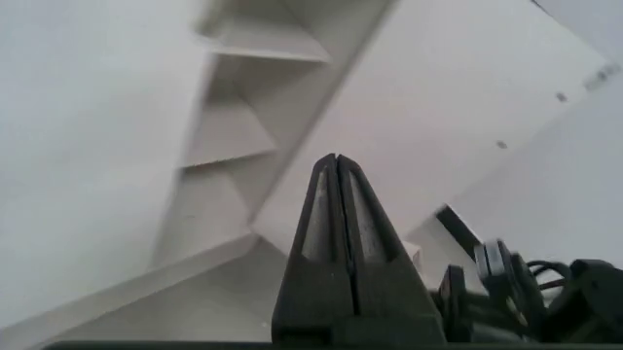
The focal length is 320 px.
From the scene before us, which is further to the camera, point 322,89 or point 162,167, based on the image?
point 322,89

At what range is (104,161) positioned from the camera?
0.346 metres

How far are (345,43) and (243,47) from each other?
0.188 metres

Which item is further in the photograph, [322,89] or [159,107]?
[322,89]

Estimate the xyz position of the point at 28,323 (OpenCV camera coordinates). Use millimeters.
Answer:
(-398, 204, 439)

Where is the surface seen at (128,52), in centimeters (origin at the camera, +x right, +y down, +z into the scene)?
(-16.9, -11.7, 28.8)

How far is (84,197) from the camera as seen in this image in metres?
0.359

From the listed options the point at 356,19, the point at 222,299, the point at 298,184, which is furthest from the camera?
the point at 222,299

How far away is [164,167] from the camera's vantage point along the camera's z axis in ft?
1.349

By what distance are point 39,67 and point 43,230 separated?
0.199 meters

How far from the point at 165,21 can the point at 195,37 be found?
0.035 meters

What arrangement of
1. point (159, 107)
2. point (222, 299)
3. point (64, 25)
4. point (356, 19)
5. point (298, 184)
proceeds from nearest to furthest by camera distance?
point (64, 25), point (159, 107), point (356, 19), point (298, 184), point (222, 299)

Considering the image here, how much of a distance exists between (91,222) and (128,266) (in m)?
0.147

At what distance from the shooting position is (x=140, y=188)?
408mm

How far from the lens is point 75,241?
0.394 meters

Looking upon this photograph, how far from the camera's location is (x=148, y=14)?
278 millimetres

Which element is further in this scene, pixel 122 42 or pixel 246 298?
pixel 246 298

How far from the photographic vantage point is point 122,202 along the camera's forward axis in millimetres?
403

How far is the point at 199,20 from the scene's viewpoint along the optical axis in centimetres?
31.3

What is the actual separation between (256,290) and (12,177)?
2.474 ft

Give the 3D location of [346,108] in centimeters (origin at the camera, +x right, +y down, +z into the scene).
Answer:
(6.0, -12.0, 53.2)

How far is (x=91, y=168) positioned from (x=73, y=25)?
0.154 metres

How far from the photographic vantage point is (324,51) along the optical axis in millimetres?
511
